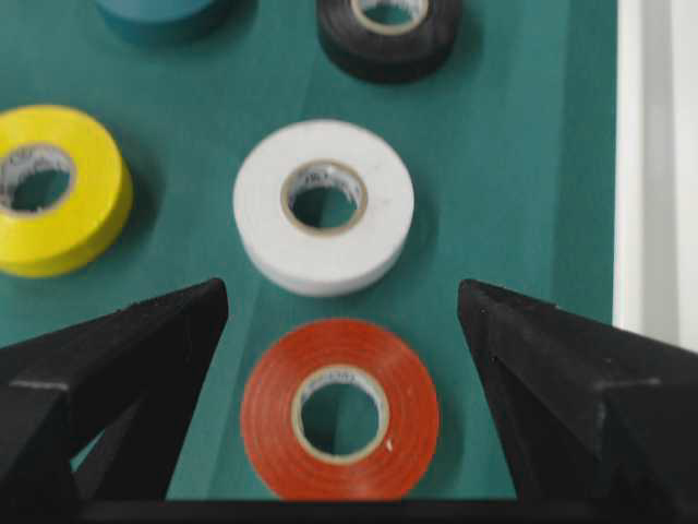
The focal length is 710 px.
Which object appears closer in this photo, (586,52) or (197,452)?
(197,452)

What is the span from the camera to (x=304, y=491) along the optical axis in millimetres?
251

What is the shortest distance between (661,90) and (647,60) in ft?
0.058

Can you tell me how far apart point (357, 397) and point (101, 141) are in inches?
5.98

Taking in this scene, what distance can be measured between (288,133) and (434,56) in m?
0.082

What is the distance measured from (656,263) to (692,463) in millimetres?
248

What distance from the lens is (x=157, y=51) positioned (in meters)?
0.342

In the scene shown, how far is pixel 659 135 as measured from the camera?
1.081 ft

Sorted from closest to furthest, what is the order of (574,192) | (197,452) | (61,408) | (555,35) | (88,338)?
(61,408) → (88,338) → (197,452) → (574,192) → (555,35)

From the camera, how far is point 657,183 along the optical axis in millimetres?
320

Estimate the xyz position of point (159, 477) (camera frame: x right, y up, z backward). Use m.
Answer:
(-0.032, -0.035, -0.121)

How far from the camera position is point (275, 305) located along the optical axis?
296mm

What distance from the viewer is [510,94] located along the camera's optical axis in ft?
1.109

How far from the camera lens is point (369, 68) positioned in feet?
1.074

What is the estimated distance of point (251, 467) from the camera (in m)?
0.271

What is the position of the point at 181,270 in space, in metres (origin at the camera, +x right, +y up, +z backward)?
(-0.069, 0.001, -0.300)

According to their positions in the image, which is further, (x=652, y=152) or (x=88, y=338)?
(x=652, y=152)

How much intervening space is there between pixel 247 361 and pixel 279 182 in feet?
0.246

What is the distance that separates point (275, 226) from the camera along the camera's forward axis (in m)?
0.288

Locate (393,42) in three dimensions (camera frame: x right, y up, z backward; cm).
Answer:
(2.2, 10.6, -32.5)

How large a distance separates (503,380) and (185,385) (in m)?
0.059

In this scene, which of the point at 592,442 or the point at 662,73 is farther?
the point at 662,73

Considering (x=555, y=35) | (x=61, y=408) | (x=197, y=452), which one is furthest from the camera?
(x=555, y=35)
